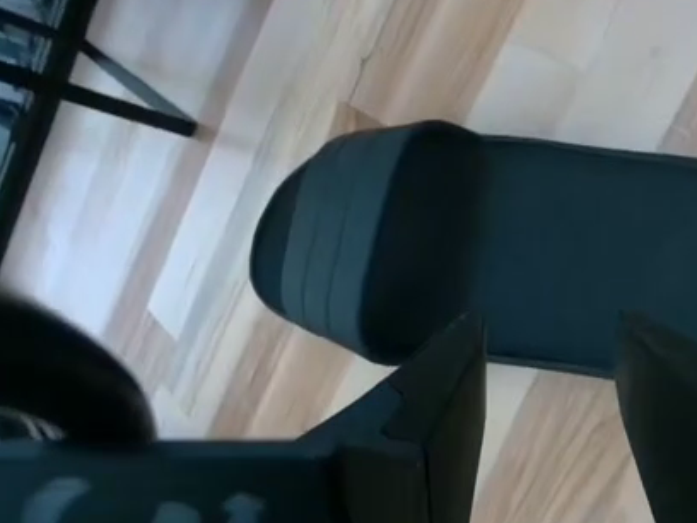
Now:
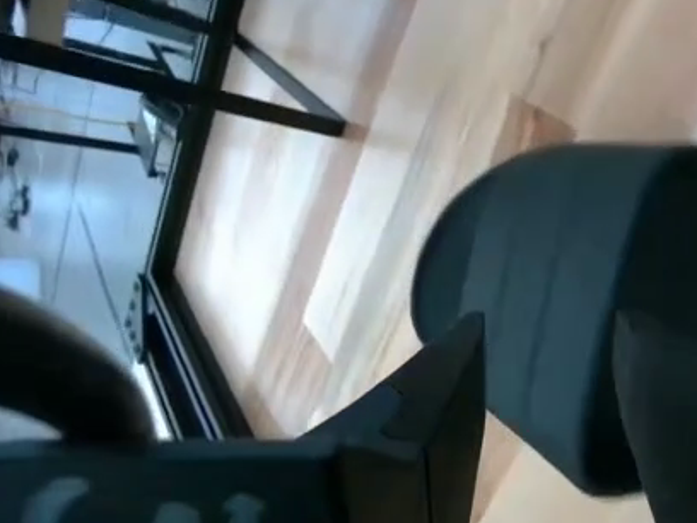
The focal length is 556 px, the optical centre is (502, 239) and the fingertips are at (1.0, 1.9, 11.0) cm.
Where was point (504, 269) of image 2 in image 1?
[314, 228]
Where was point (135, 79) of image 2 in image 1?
out of view
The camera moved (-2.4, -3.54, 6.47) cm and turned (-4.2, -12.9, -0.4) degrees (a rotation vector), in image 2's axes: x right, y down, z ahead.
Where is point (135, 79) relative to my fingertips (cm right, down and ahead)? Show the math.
In image 1: out of view, so can't triangulate
Depth ~ 25.2 cm
Right of the camera ~ -16.9 cm
Down from the camera ~ -7.4 cm
From the fingertips = (right, down, depth) - fingertips = (-16.9, -7.4, 25.2) - (1.0, 1.9, 11.0) = (-17.9, -9.3, 14.2) cm
Between the fingers? no
